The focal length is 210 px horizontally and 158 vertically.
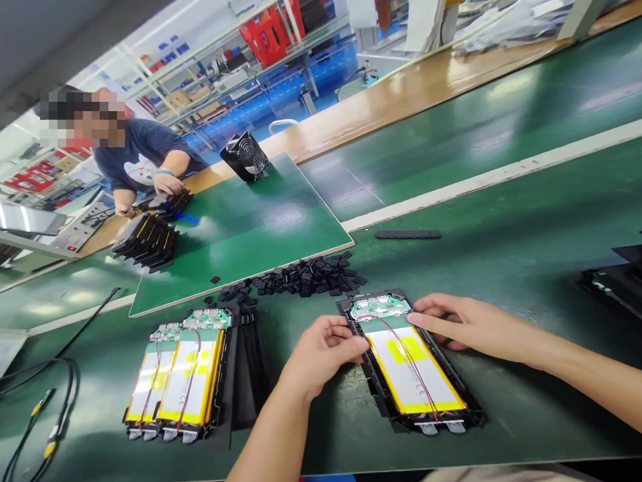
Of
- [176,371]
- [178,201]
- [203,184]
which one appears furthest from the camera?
[203,184]

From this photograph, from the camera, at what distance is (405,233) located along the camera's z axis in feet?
1.419

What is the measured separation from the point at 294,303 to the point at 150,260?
1.532 ft

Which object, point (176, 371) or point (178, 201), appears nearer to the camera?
point (176, 371)

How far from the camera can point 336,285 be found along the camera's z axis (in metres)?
0.391

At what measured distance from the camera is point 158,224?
1.916ft

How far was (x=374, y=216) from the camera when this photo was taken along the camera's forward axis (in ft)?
1.553

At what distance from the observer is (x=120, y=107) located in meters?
0.772

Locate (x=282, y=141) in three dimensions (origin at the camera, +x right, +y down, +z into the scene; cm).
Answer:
(-58.9, -203.3, 313.1)

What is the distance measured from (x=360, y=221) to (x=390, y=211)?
0.066 m

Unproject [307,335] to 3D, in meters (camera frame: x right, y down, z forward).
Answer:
(-0.020, 0.170, 0.289)

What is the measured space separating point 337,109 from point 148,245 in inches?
93.87

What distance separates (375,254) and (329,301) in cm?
14.3

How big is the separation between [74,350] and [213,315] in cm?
62.4

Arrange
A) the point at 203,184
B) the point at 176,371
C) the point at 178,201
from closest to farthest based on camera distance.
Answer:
the point at 176,371
the point at 178,201
the point at 203,184

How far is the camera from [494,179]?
45.6cm

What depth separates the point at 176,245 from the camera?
0.599 m

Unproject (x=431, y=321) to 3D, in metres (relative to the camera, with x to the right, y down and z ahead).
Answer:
(0.127, 0.125, 0.277)

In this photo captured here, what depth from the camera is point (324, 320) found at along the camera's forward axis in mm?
320

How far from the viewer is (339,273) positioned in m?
0.405

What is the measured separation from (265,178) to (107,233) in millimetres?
1140

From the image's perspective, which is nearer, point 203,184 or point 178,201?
point 178,201
